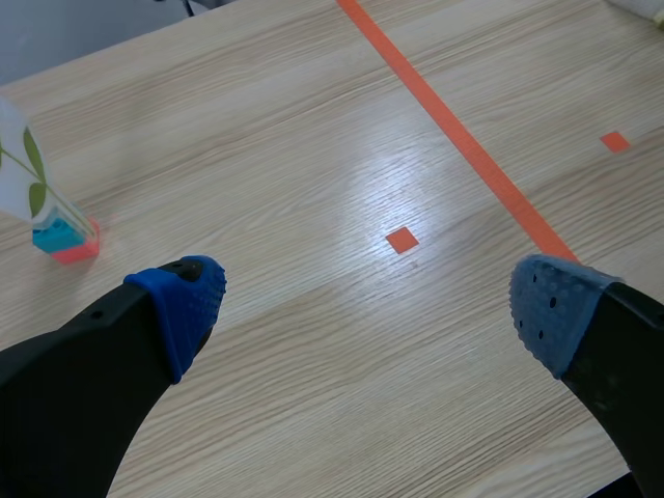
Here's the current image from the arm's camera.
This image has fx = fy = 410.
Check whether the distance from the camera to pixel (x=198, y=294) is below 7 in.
Yes
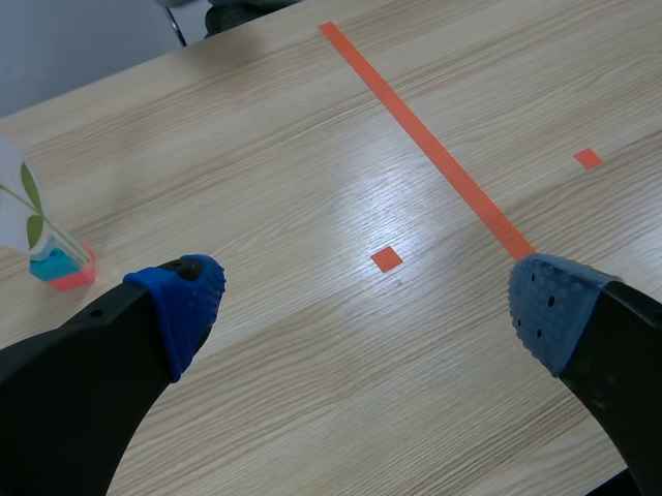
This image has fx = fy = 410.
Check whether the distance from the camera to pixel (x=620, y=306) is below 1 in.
No
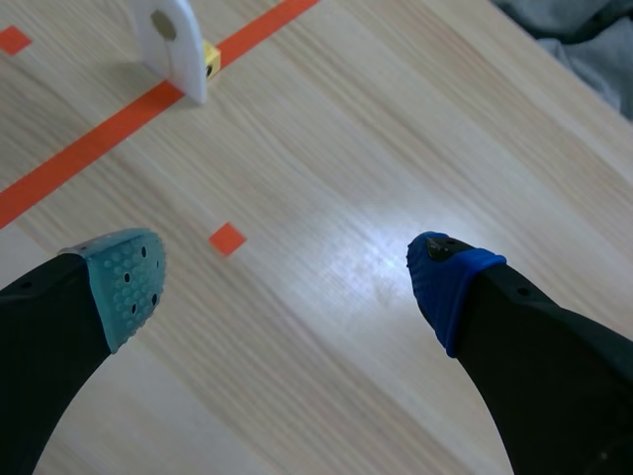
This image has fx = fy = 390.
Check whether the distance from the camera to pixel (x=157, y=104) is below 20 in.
Yes
